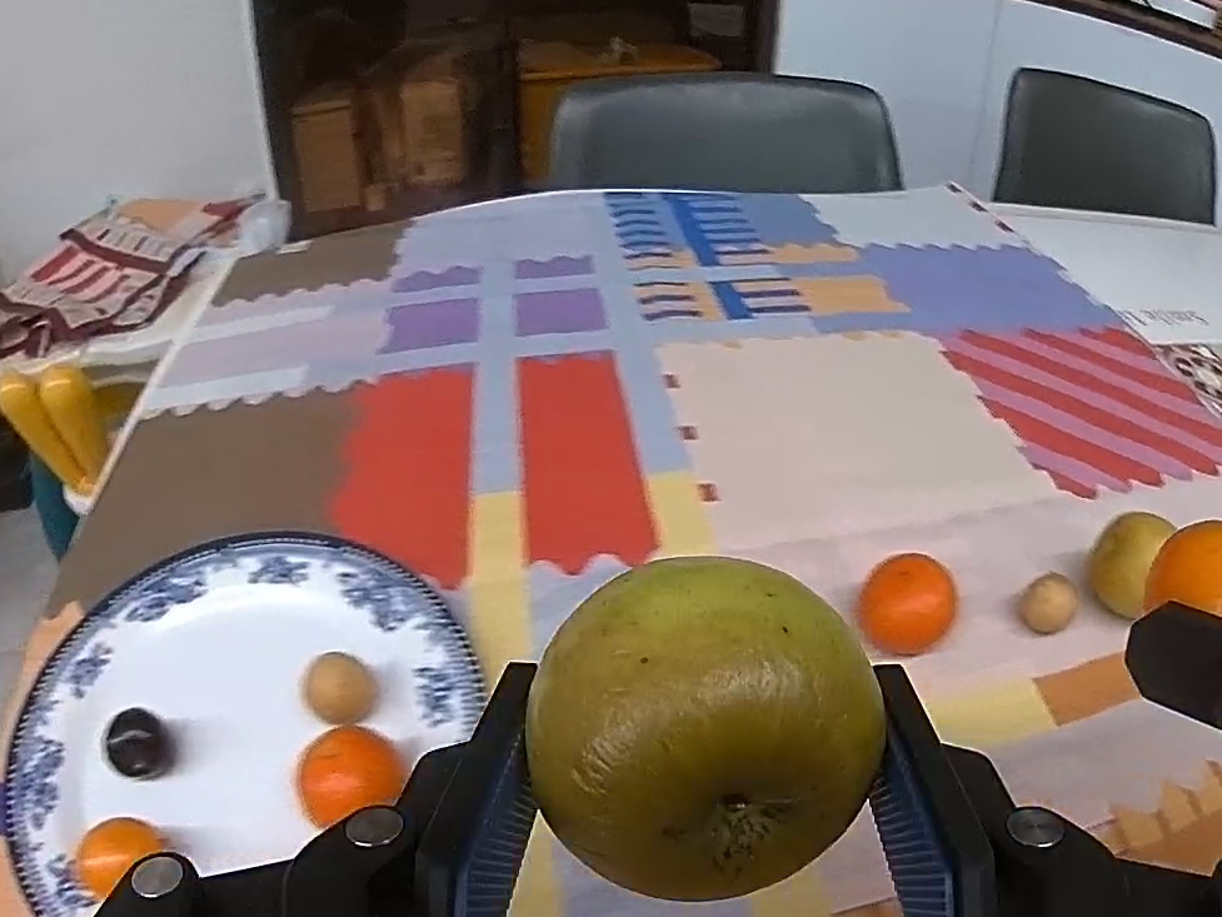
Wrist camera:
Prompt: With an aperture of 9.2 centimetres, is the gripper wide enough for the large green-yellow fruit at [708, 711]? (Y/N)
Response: Y.

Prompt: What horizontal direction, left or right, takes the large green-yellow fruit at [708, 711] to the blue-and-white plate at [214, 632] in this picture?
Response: Left.

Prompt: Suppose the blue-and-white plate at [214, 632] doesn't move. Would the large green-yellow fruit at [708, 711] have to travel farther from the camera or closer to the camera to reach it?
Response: Farther.

